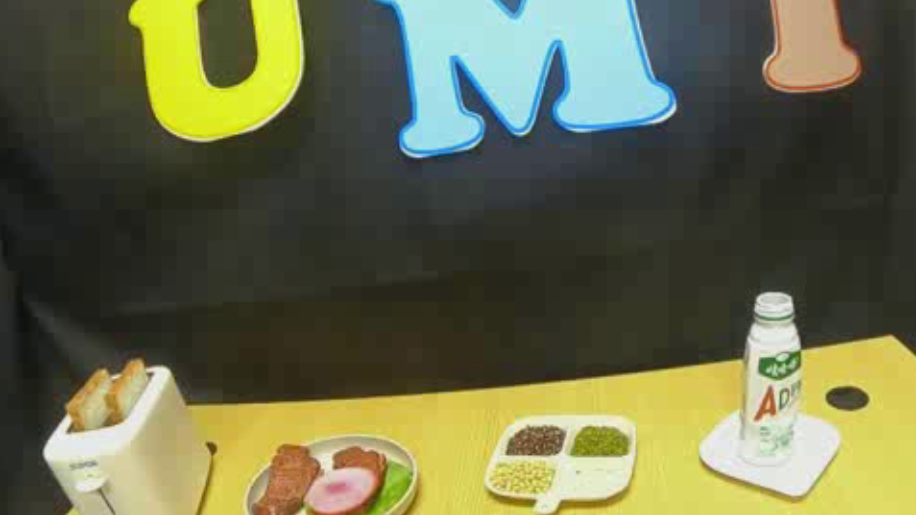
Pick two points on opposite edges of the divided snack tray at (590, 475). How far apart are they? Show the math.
Actual size ≈ 16.2 cm
Edges: (486, 465), (634, 465)
Size in pixels = 634 − 486 = 148 px
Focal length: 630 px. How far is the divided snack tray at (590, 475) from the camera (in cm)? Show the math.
Depth = focal length × actual size / size in pixels = 630 × 16.2 / 148 = 69.0 cm
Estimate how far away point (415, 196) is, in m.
0.85
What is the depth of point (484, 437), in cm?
75.8
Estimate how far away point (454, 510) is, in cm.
62.5
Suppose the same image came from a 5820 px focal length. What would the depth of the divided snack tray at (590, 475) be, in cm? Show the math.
Depth = focal length × actual size / size in pixels = 5820 × 16.2 / 148 = 637.1 cm
